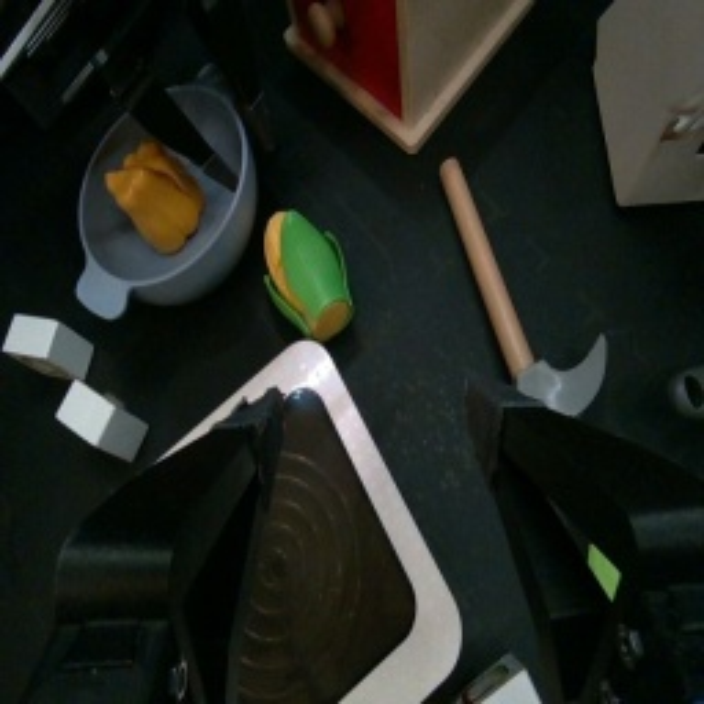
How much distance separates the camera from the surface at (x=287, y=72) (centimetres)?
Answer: 37.5
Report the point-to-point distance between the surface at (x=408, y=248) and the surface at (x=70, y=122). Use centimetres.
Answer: 34.8
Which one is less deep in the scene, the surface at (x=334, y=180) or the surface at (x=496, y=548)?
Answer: surface at (x=496, y=548)
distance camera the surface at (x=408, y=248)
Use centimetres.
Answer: 30.1
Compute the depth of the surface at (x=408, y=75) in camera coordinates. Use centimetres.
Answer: 28.4
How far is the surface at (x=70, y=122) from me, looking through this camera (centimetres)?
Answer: 41.1
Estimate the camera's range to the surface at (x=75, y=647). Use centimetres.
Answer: 6.8
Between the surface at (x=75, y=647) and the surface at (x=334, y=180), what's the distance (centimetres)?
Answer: 29.7
